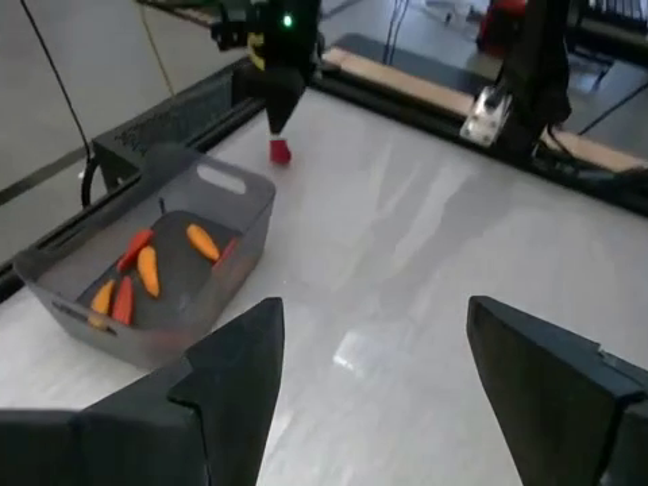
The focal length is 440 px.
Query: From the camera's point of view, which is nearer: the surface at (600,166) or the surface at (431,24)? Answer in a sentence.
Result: When the surface at (600,166) and the surface at (431,24) are compared by distance to the camera, the closer is the surface at (600,166).
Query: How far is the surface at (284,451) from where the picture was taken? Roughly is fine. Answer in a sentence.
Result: Seen from the camera, the surface at (284,451) lies at a depth of 0.33 m.
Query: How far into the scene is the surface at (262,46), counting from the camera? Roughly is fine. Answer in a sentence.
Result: The surface at (262,46) sits 0.47 m from the camera.
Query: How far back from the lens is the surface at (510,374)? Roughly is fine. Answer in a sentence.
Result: The estimated depth of the surface at (510,374) from the camera is 0.08 m.
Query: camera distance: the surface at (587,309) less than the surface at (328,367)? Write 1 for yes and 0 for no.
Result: 0
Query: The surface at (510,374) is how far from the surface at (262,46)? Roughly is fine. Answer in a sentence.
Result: Measured point to point, the surface at (262,46) and the surface at (510,374) are 0.46 m apart.
